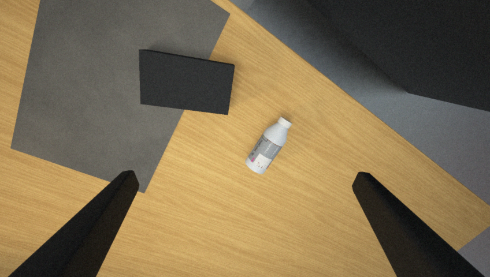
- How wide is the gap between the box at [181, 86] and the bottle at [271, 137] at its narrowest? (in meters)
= 0.093
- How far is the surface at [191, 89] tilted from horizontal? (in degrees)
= 0
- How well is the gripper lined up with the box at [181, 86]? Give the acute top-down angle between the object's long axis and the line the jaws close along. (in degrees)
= 9
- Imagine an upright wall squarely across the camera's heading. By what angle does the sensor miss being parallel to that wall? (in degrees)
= 66
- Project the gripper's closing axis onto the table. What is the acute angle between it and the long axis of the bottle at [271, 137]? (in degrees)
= 60
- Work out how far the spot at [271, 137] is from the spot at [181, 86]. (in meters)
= 0.202
